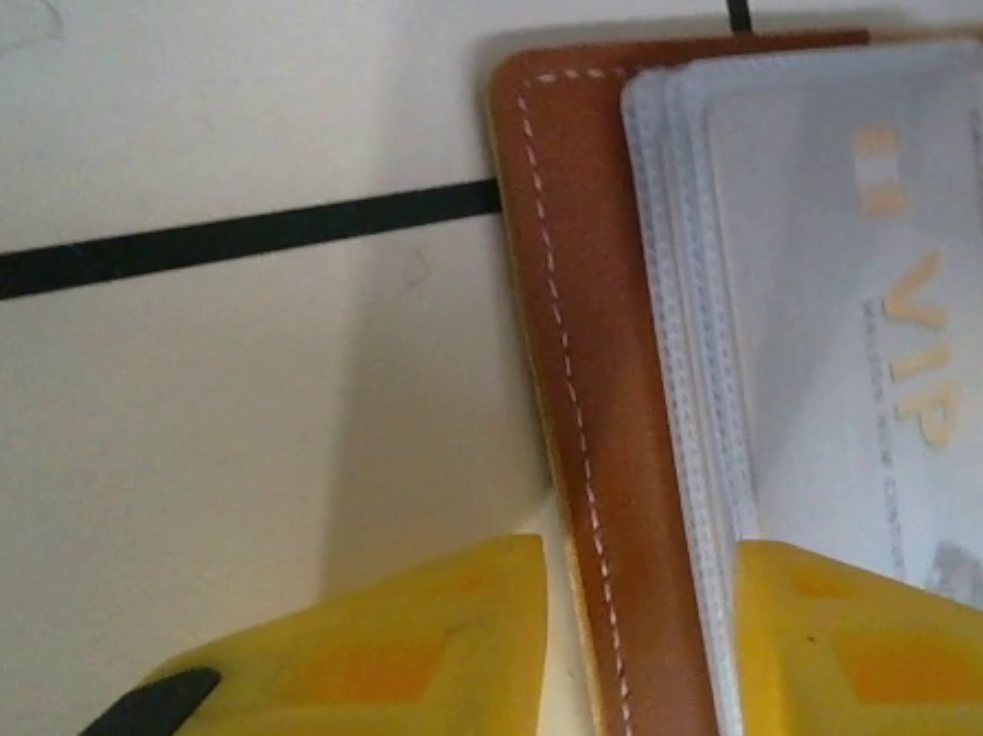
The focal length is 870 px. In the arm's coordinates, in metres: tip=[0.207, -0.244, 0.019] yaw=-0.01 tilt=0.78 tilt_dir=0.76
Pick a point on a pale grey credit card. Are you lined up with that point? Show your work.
Pale grey credit card: at (892, 371)
Spot straight below the gripper: (606, 567)
Error right in the image ~ 0.038 m
Error up in the image ~ 0.021 m
Image right, in the arm's axes = (cos(yaw), sin(yaw)) = (cos(-0.01), sin(-0.01)) = (1.000, -0.010)
Image up, in the arm's axes = (-sin(yaw), cos(yaw)) = (0.010, 1.000)
Move = error right * image right + error up * image up = 0.038 * (1.000, -0.010) + 0.021 * (0.010, 1.000) = (0.038, 0.021) m
New position = tip + move = (0.207, -0.244) + (0.038, 0.021) = (0.245, -0.223) m
Length of the move = sqrt(0.038**2 + 0.021**2) = 0.043 m
Lined up (within 0.02 m)? 0.043 >= 0.02, so no
